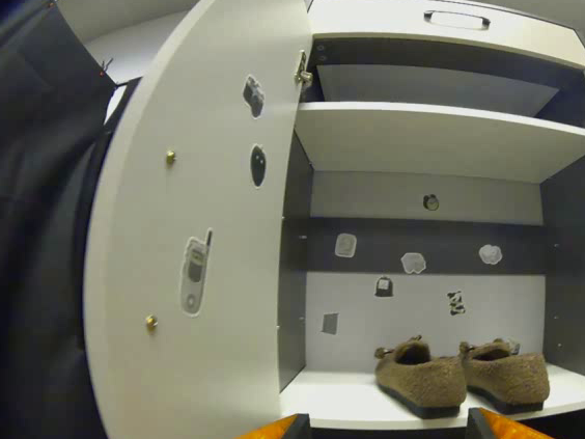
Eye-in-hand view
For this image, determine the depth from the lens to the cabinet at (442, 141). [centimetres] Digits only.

51.3

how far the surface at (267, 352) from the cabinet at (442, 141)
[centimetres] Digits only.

46.0

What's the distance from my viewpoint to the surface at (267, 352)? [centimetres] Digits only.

33.2

